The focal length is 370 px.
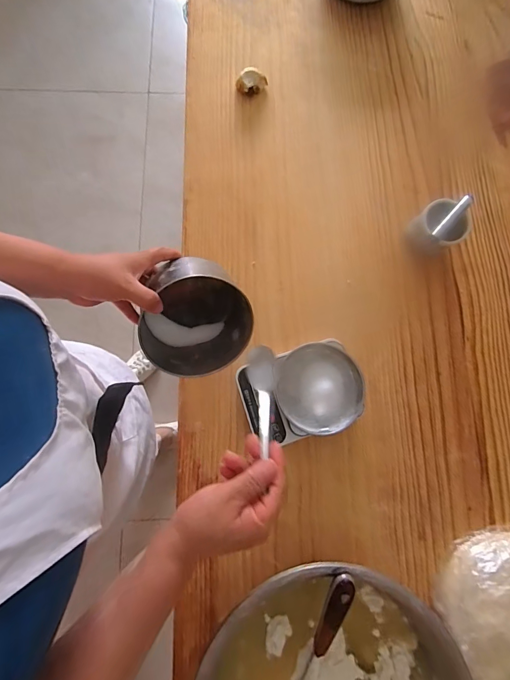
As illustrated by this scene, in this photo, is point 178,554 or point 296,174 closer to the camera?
point 178,554

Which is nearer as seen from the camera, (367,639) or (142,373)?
(367,639)

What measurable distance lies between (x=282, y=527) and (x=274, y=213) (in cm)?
49.9

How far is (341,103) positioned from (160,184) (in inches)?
35.60

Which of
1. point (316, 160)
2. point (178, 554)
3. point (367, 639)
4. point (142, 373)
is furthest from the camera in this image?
point (142, 373)

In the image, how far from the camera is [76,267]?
33.9 centimetres

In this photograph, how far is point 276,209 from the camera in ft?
2.013

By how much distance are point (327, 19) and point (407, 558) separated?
3.146 ft

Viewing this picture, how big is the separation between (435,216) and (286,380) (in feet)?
1.128

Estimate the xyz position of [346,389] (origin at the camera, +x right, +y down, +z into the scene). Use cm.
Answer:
(13.5, 6.7, 55.9)

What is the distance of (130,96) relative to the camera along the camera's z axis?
1420mm

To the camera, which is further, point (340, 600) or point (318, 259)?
point (318, 259)

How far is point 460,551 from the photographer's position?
1.909 feet

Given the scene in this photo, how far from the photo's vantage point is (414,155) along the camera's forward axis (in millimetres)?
638

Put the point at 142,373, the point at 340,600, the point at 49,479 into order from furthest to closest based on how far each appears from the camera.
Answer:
the point at 142,373, the point at 340,600, the point at 49,479

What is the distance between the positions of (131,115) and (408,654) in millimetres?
1769

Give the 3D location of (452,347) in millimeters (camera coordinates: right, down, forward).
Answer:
(324, 5, 614)

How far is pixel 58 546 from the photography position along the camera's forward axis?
23.4 centimetres

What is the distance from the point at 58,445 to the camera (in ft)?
0.820

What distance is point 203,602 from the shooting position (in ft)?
1.857

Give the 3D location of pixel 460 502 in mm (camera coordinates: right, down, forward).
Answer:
(312, 238, 603)

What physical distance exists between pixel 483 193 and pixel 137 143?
1218 mm

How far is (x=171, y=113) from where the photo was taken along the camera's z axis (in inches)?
55.18
